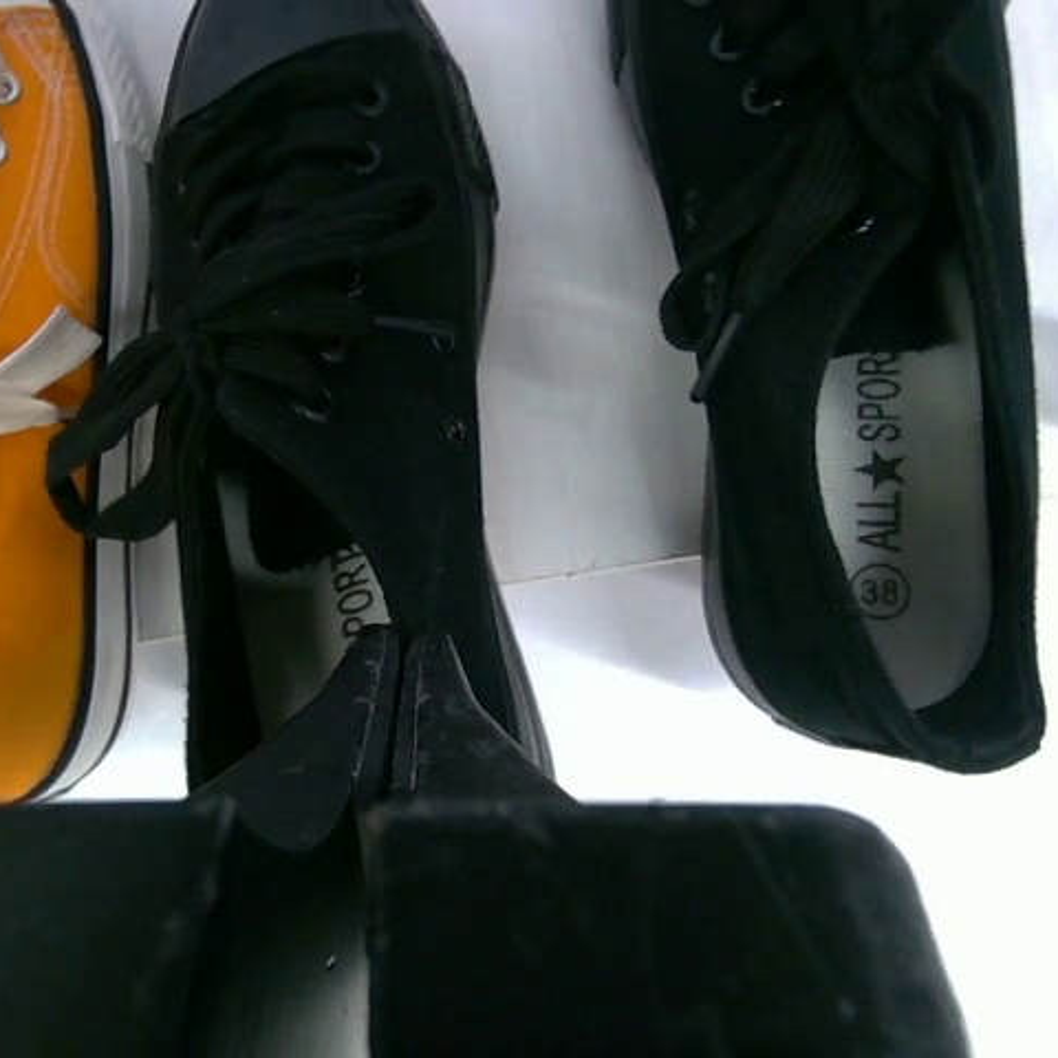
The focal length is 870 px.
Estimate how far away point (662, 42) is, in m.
0.19
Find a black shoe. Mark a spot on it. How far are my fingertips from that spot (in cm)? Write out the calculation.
Where the fingertips would meet: at (408, 635), depth ~ 14.9 cm
Black shoe: at (327, 186), depth ~ 18.4 cm
Forward = object depth - fingertip depth = 18.4 - 14.9 = 3.5 cm
Right of the fingertips ~ -1.9 cm
Down from the fingertips ~ -9.2 cm
Straight-line distance = sqrt(forward**2 + right**2 + down**2) = sqrt(3.5**2 + (-1.9)**2 + (-9.2)**2) = 10.0 cm
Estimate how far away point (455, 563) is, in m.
0.15
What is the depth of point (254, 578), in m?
0.17
